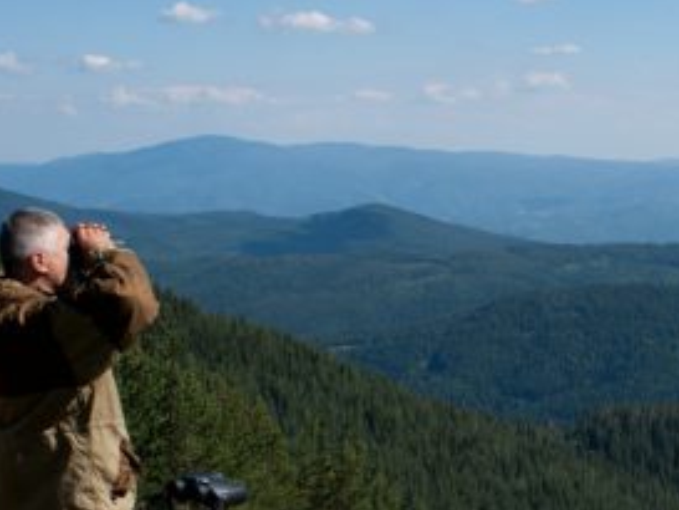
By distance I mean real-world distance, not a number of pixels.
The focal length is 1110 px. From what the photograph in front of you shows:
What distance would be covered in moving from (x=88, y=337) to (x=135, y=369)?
3207 centimetres

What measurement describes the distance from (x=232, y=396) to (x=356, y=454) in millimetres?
6216

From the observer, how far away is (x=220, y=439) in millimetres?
38999

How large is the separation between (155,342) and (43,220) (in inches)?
2184

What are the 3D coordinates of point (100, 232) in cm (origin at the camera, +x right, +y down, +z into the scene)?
(-131, -12, 652)

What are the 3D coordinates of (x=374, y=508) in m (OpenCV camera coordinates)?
(1.69, 12.02, 52.90)

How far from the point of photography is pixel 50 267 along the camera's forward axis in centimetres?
672

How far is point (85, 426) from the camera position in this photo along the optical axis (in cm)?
647

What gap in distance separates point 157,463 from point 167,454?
412mm

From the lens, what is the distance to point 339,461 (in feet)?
162

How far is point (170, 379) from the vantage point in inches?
1516

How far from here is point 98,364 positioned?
6203 millimetres

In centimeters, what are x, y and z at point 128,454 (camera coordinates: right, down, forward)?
(-120, 116, 672)

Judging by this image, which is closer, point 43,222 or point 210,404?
point 43,222

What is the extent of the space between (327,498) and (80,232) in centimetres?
4199

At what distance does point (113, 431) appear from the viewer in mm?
6608

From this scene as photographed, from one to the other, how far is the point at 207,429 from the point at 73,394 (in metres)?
31.5

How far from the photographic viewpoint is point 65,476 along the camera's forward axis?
6406 mm

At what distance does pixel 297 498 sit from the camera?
44.9 metres
